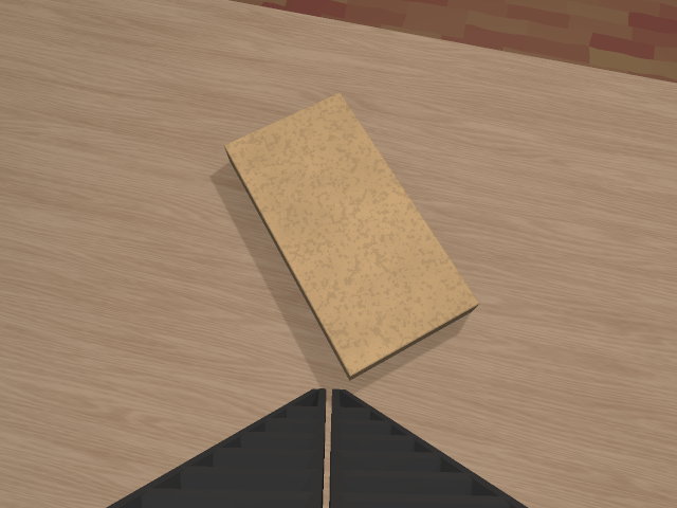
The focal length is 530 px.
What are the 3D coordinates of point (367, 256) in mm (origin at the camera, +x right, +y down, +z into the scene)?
(23, 2, 423)

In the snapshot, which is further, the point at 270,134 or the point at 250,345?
the point at 270,134

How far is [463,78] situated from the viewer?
1.694 ft

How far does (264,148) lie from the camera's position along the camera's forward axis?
45.7 centimetres

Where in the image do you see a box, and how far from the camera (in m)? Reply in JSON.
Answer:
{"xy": [349, 234], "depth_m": 0.429}

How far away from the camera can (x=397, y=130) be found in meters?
0.50

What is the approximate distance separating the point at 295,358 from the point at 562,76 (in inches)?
14.57

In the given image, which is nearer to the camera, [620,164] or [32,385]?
[32,385]

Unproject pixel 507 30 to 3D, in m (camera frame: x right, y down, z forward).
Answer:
(0.412, -0.547, 1.302)

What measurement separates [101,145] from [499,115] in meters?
0.37

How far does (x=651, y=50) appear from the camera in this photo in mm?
1280

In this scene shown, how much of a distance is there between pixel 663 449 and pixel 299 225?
32.5 centimetres

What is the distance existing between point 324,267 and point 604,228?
248 mm

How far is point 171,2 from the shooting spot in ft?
1.80

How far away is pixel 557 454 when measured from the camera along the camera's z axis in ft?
1.31

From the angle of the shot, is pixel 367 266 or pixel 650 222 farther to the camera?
pixel 650 222

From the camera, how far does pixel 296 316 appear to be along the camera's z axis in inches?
17.10

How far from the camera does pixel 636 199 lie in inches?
18.56
